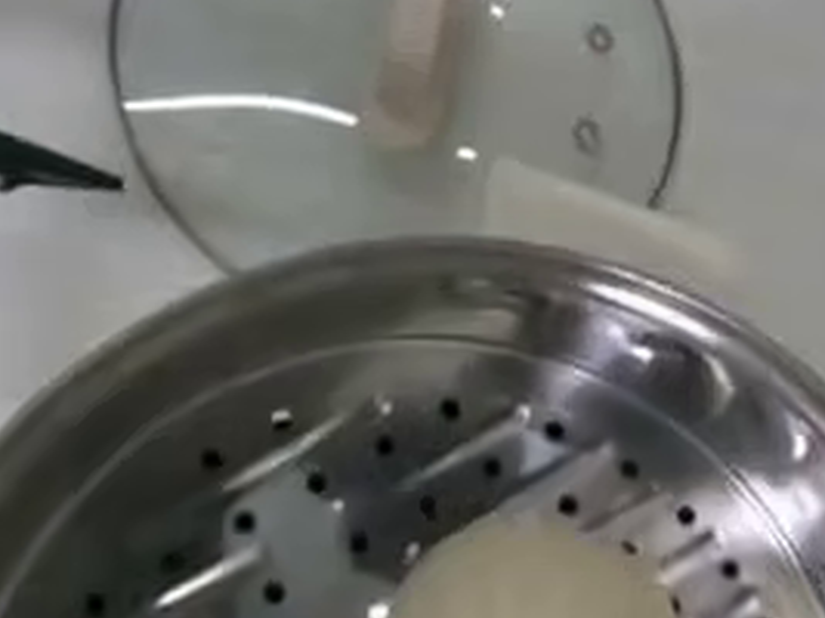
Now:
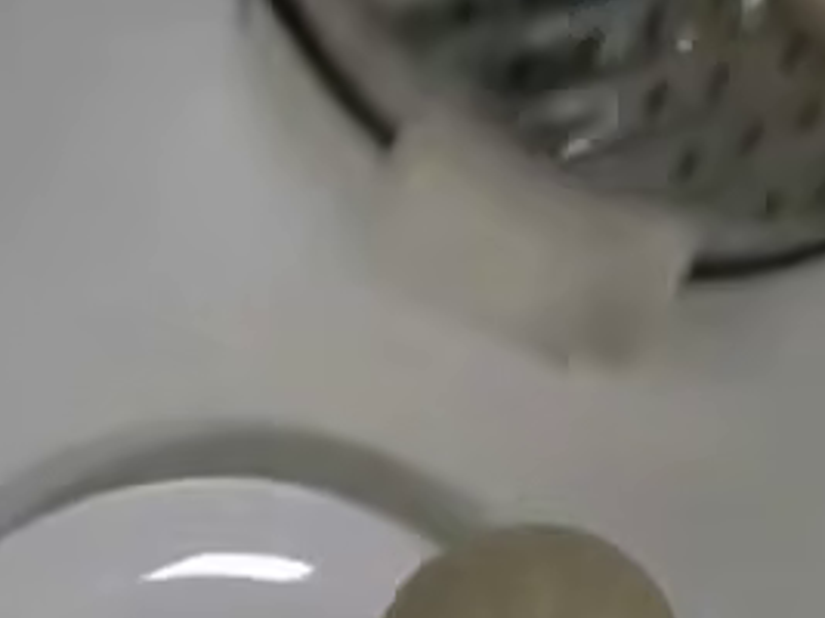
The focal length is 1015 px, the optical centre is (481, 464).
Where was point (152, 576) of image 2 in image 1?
out of view
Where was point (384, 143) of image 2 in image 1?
out of view
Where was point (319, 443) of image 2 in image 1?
out of view
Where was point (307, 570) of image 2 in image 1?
out of view
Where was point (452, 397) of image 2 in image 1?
out of view
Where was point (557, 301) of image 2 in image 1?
out of view
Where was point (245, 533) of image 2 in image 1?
out of view
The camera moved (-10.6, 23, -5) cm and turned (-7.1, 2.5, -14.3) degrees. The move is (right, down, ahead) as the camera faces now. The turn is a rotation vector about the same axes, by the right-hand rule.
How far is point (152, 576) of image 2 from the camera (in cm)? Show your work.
In image 1: out of view, so can't triangulate
Depth by eye ≈ 45.2 cm
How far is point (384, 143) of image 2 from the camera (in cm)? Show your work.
In image 1: out of view, so can't triangulate
Depth by eye ≈ 46.9 cm
